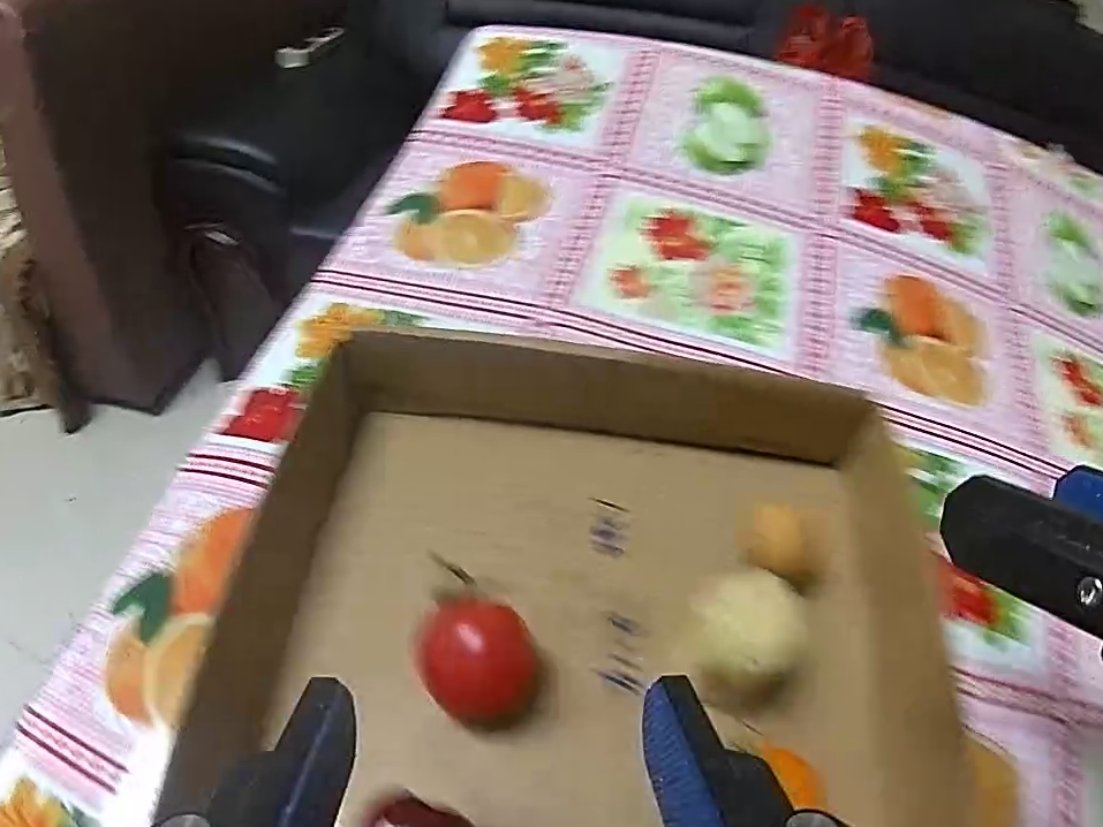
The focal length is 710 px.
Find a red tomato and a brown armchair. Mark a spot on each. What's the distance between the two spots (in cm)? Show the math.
Red tomato: at (478, 657), depth ≈ 18.0 cm
Brown armchair: at (115, 138), depth ≈ 94.9 cm
Gap in the image plane ≈ 91.6 cm
Depth gap = 94.9 − 18.0 = 76.9 cm
Total distance = √(gap in the image plane² + depth gap²) = √(91.6² + 76.9²) = 119.6 cm
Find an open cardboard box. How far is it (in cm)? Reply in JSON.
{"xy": [591, 386], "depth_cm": 24.9}
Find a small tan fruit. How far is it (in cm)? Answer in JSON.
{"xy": [780, 537], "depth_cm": 21.8}
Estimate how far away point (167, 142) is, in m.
1.037
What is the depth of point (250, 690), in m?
0.193
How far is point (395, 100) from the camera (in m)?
1.189
